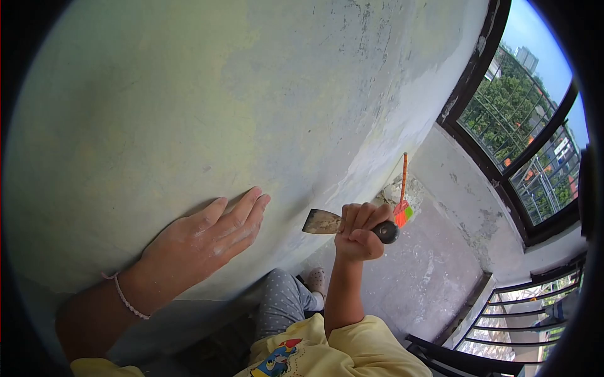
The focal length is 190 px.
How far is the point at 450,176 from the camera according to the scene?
1.043 metres

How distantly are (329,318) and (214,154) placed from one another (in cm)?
39.4

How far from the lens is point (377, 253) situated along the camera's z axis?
250 millimetres

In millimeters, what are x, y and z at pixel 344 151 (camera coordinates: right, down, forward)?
(77, -71, 317)

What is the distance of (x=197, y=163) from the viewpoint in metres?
0.134

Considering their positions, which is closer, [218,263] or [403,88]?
[218,263]

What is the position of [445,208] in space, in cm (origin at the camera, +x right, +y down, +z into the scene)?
(116.1, 11.9, 120.7)

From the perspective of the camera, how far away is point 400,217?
1149mm

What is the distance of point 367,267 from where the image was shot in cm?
112.2

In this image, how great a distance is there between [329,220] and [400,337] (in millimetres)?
1191

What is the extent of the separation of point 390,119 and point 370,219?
0.714 feet

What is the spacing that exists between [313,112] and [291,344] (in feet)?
1.373

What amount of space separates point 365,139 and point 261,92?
25.8 cm

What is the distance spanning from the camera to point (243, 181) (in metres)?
0.195

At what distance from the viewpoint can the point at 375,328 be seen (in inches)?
11.85

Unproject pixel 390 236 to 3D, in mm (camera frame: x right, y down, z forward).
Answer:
(128, 61, 246)

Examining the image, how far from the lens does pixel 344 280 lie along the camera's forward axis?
30.6cm

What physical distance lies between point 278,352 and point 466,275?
60.53 inches

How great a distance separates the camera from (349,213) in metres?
0.292
